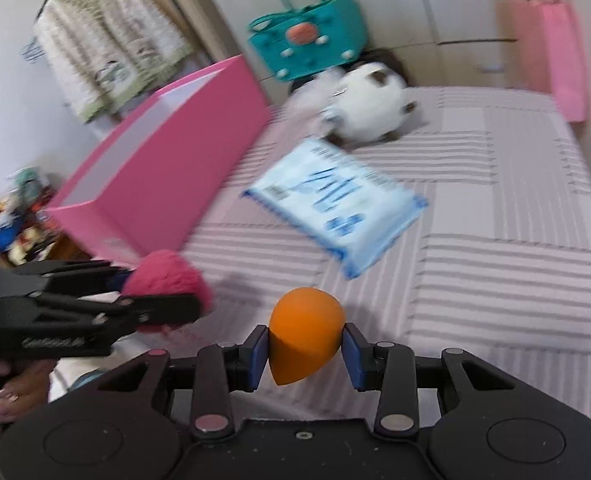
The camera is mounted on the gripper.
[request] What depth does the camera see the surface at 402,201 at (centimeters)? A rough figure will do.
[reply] Roughly 22 cm.
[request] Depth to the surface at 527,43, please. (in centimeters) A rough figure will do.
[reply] Estimated at 51 cm.
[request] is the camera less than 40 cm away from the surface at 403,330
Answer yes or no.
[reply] yes
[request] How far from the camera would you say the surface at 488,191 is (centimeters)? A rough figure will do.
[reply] I'd estimate 21 cm.
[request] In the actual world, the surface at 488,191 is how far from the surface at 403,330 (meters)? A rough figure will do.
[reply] I'd say 0.13 m.
